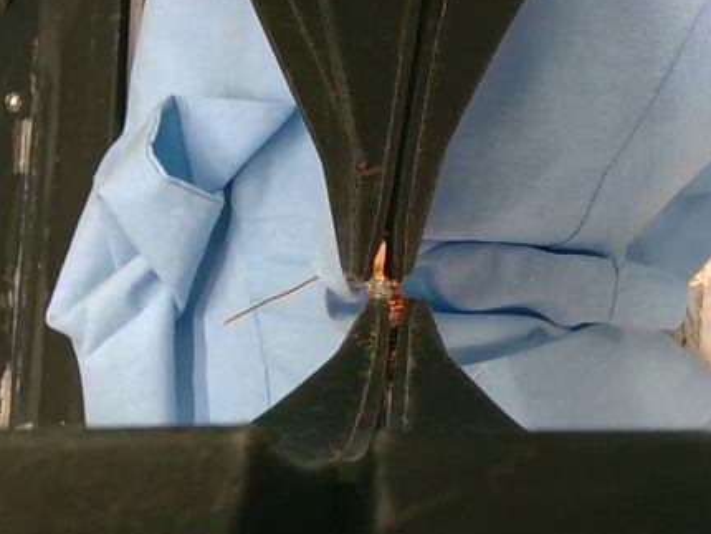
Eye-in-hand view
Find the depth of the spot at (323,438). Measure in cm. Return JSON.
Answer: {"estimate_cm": 7.7}
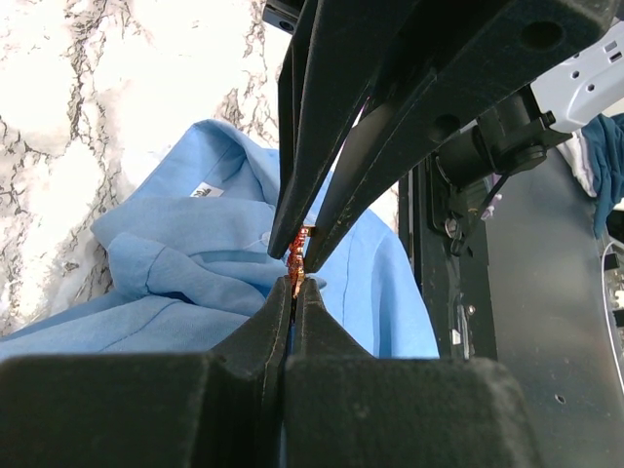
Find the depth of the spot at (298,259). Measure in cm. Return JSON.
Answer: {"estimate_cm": 14.5}
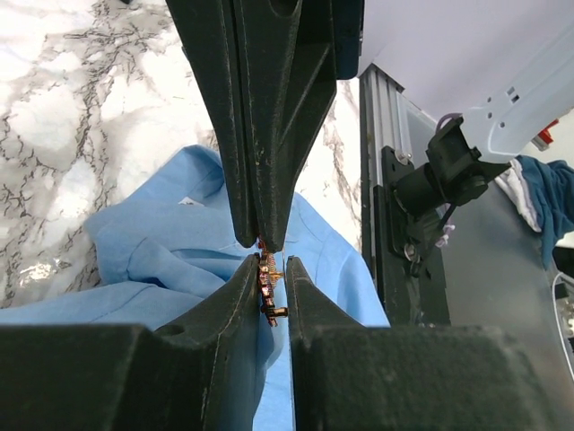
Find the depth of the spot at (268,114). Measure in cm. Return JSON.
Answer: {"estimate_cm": 10.6}
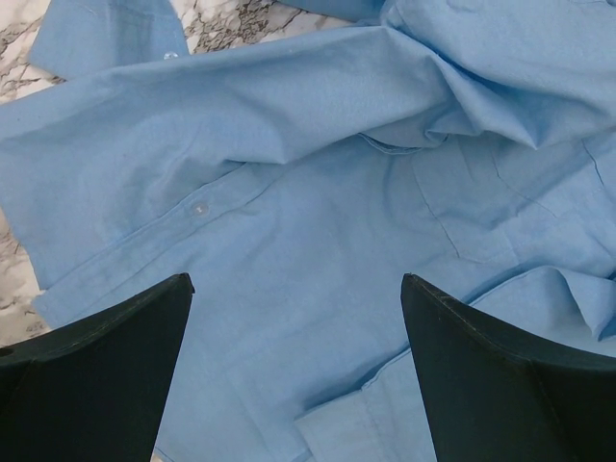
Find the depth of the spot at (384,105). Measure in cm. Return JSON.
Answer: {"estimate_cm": 22.2}
